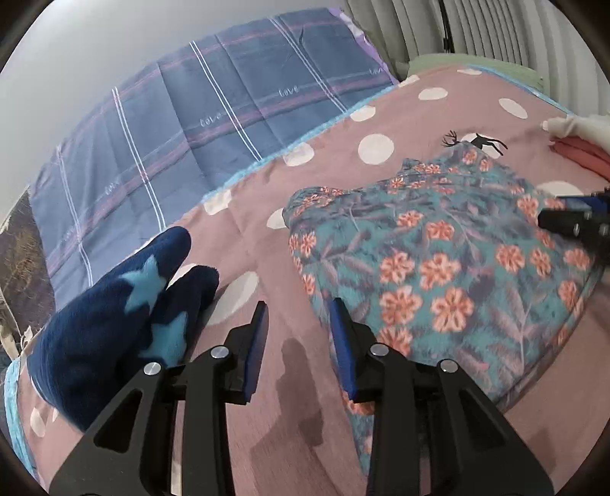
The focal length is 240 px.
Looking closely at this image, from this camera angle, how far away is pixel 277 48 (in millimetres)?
581

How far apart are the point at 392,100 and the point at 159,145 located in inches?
24.80

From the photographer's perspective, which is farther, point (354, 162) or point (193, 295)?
point (354, 162)

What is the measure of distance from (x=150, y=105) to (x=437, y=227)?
0.792 m

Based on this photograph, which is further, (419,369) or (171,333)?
(171,333)

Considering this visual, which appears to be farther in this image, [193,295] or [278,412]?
[193,295]

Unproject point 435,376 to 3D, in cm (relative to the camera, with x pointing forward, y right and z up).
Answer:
(6.1, 4.6, -4.4)

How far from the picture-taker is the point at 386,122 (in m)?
0.413

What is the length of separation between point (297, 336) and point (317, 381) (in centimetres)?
3.3

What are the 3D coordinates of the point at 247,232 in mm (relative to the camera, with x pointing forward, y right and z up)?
(379, -90, 26)

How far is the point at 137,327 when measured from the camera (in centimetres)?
13.1

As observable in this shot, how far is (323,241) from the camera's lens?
0.518 feet

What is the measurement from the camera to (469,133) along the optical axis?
28.3 cm

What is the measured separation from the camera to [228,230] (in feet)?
1.306

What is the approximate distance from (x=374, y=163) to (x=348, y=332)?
0.344 m

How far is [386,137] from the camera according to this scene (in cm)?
38.3

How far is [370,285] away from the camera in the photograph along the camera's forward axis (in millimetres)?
116

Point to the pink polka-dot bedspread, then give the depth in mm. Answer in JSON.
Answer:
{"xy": [336, 126], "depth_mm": 502}
